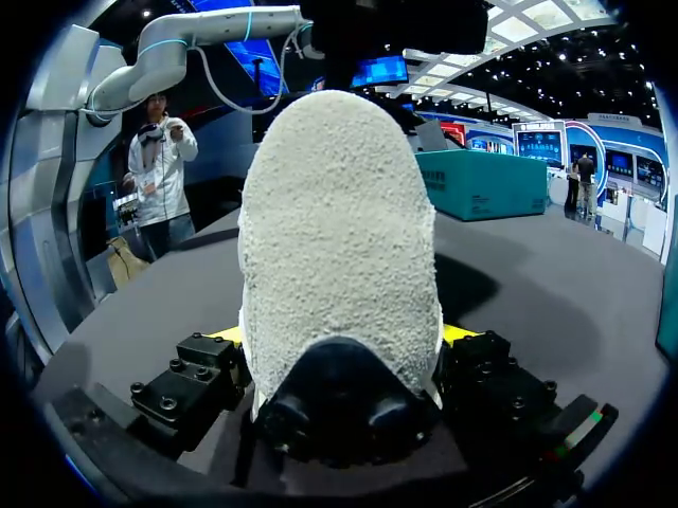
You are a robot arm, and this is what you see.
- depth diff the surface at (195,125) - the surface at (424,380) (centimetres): 202.4
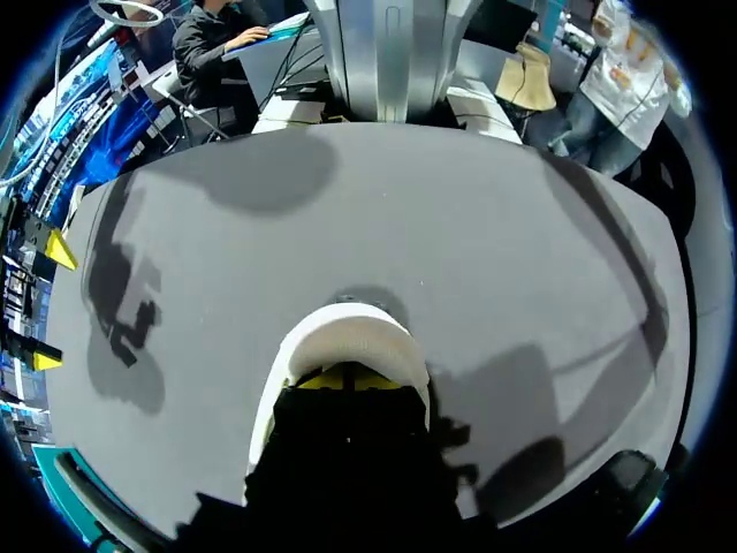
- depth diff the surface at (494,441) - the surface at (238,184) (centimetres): -9.7
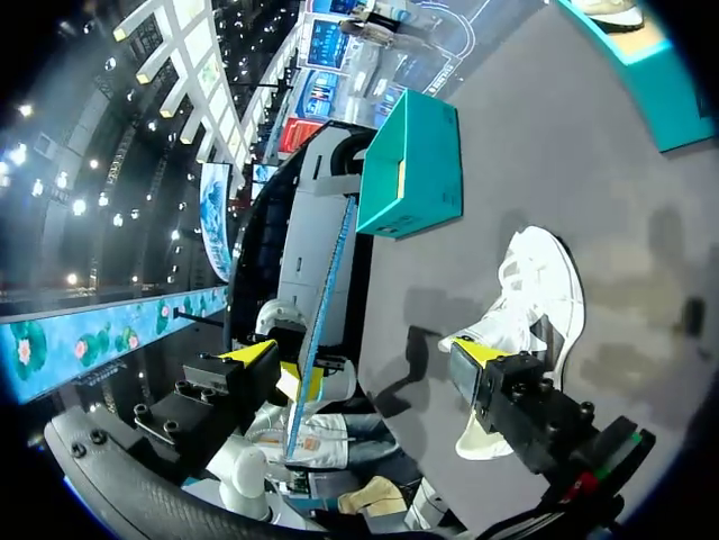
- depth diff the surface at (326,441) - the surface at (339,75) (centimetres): -467.4
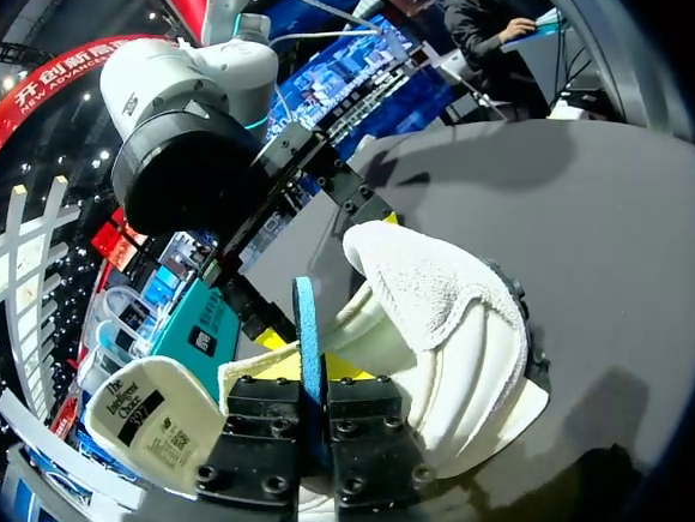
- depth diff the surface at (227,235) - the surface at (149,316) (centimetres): -350.9
